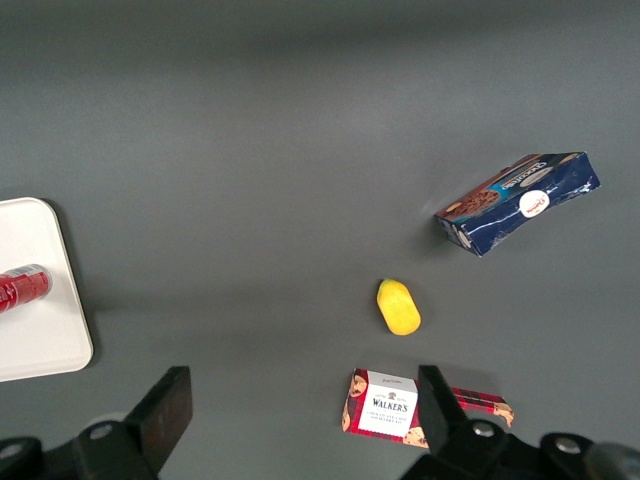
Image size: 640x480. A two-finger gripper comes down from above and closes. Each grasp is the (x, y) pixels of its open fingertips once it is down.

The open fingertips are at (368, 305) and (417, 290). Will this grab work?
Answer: Yes

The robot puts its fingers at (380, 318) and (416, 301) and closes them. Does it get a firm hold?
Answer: Yes

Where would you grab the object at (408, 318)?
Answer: [[374, 313], [417, 295]]

